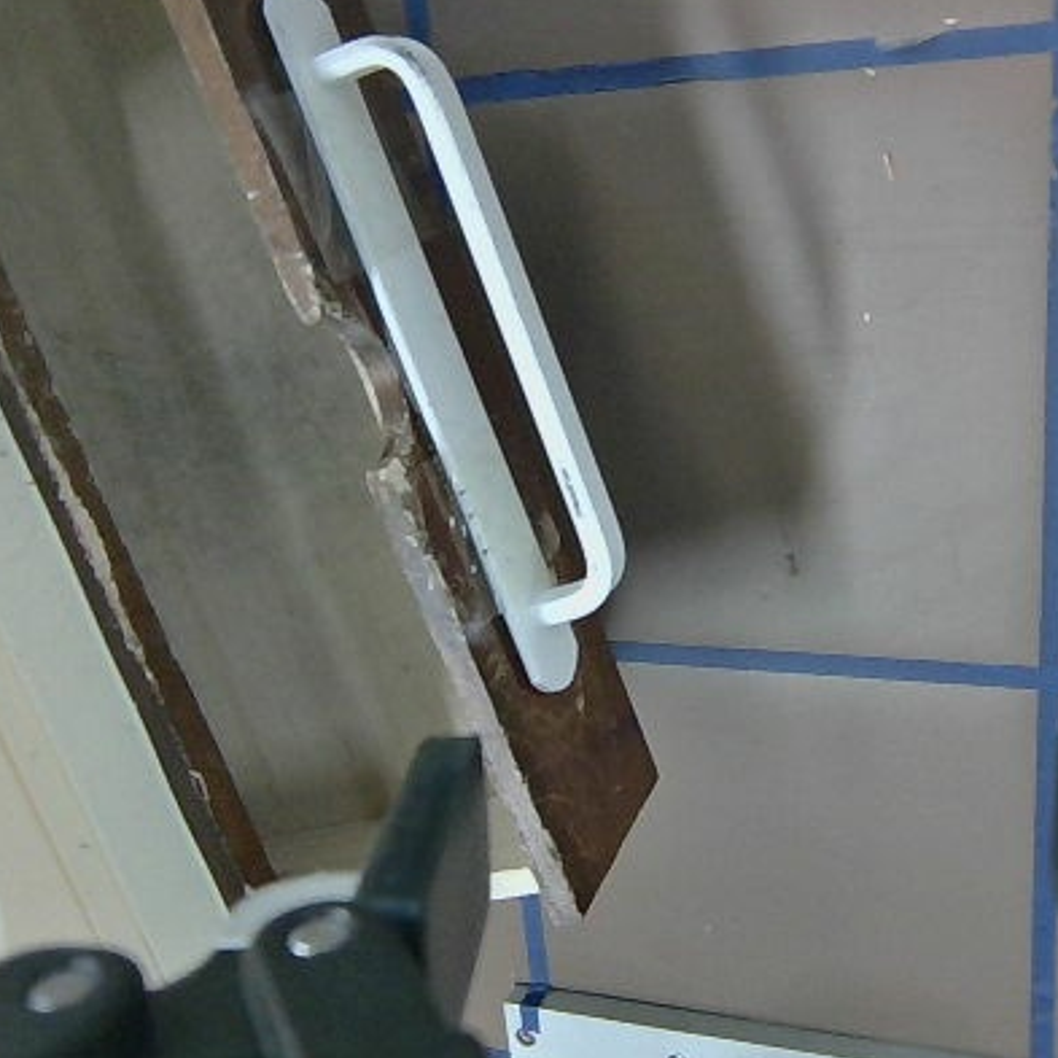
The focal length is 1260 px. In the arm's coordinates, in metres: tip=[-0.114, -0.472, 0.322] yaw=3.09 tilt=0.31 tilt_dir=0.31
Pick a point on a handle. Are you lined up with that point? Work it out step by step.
Handle: pixel (321, 63)
Going straight down, the gripper lands at: (989, 317)
Offset right in the image ≈ -0.155 m
Offset up in the image ≈ 0.089 m
Image right, in the arm's axes = (cos(yaw), sin(yaw)) = (cos(3.09), sin(3.09)) = (-0.999, 0.052)
Image up, in the arm's axes = (-sin(yaw), cos(yaw)) = (-0.052, -0.999)
Move = offset right * image right + offset up * image up = -0.155 * (-0.999, 0.052) + 0.089 * (-0.052, -0.999) = (0.150, -0.097) m
Goal = tip + move = (-0.114, -0.472) + (0.150, -0.097) = (0.036, -0.569) m
Length of the move = sqrt(0.150^2 + (-0.097)^2) = 0.179 m
Lined up (within 0.02 m)? 0.179 >= 0.02, so no
